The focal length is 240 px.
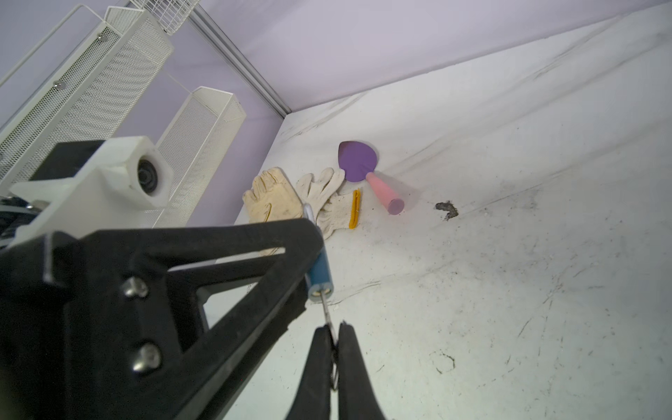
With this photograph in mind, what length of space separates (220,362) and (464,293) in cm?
27.4

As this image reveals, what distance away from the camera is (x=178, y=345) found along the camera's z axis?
0.076 metres

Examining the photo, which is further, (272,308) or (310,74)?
(310,74)

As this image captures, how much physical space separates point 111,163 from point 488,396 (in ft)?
1.085

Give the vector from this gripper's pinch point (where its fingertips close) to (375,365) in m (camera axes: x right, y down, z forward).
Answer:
(0.053, 0.134, 0.191)

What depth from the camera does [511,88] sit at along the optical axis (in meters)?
0.343

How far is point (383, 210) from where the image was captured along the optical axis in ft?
1.240

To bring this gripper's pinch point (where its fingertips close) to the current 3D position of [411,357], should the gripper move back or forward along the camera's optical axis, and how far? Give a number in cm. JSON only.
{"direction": "forward", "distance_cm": 17.3}

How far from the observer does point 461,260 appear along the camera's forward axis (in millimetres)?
282

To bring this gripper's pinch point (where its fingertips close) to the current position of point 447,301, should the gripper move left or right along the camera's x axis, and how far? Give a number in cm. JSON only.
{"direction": "right", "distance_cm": 13.4}

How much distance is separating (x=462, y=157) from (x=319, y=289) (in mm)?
323

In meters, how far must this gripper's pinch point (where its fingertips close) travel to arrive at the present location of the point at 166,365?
0.054

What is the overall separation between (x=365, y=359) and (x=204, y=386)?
278mm

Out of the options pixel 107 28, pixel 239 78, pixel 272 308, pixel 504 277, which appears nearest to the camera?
pixel 272 308

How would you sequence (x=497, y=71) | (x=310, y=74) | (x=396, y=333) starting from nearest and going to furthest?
(x=396, y=333) < (x=497, y=71) < (x=310, y=74)

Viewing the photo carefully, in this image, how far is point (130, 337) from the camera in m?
0.065

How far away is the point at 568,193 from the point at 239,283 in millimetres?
331

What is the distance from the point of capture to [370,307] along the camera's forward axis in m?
0.320

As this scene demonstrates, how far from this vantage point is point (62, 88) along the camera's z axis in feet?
1.362

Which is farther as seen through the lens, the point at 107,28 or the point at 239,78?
the point at 239,78

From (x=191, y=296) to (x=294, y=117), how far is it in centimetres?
66.9

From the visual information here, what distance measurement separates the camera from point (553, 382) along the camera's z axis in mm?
201

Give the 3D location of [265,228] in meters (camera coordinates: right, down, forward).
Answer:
(-0.027, 0.010, 0.096)

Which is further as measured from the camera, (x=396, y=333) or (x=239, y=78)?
(x=239, y=78)

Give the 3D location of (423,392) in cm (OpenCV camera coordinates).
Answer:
(9.6, 18.6, 24.7)

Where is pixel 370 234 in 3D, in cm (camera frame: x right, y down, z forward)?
(6.0, 4.6, 37.2)

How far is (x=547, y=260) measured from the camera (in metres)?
0.237
